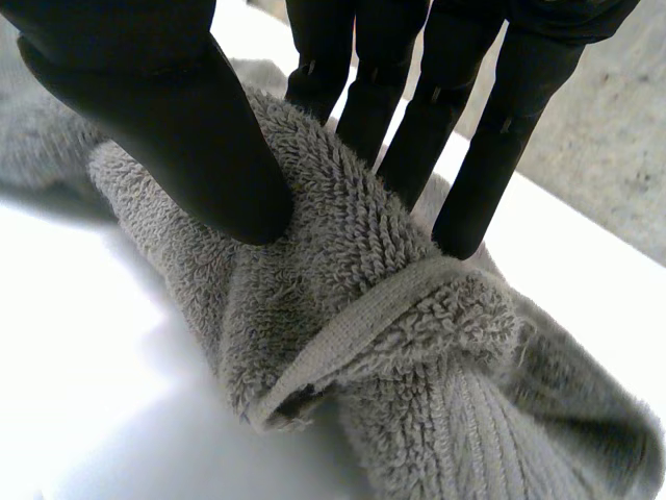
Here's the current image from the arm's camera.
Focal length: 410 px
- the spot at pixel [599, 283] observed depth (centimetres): 45
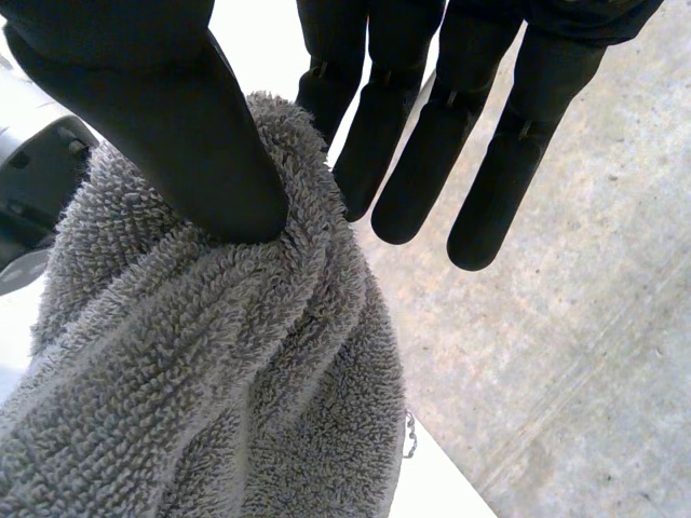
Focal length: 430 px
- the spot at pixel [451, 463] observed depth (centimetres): 66
